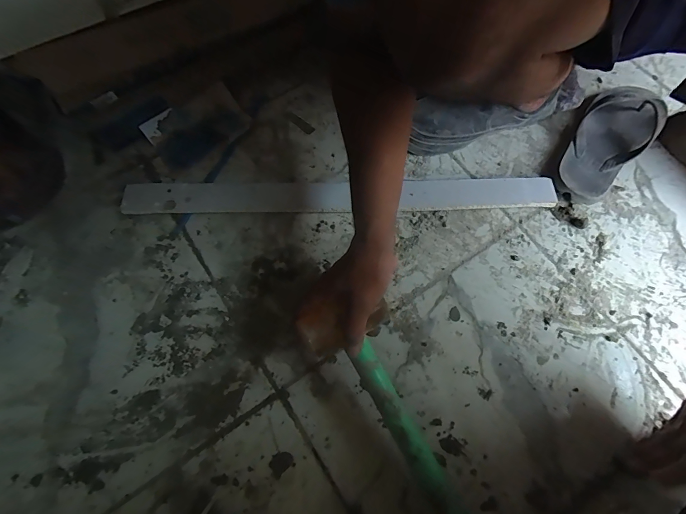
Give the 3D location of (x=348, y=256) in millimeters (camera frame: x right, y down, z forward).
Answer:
(6, -1, 365)

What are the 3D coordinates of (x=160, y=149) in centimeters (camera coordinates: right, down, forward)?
(-28.4, -16.8, 54.0)

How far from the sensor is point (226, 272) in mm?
473

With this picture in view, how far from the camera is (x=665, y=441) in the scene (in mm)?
361

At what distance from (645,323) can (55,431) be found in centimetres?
74.7

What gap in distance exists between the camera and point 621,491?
14.35 inches

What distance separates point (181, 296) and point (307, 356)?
0.19 metres

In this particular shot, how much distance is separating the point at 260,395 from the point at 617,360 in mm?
451

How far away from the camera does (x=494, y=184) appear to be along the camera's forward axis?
1.671 ft

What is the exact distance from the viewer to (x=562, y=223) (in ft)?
1.65

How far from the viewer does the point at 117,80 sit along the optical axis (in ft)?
1.52

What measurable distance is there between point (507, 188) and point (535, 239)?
83mm

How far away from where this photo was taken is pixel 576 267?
1.577 feet

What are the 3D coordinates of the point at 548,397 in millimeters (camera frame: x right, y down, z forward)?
(251, 171, 423)

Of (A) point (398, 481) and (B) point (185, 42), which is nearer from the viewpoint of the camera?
(A) point (398, 481)

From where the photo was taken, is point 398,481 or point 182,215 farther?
point 182,215

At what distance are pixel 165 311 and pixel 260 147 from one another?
28.1 cm

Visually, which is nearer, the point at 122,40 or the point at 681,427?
the point at 681,427

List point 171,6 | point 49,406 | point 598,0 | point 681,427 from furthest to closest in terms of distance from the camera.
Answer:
point 171,6 > point 49,406 > point 681,427 > point 598,0

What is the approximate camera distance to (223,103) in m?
0.56

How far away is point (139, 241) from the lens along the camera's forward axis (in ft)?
1.62

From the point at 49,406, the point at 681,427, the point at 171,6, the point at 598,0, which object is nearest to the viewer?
the point at 598,0

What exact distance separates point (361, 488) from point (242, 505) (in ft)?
0.43
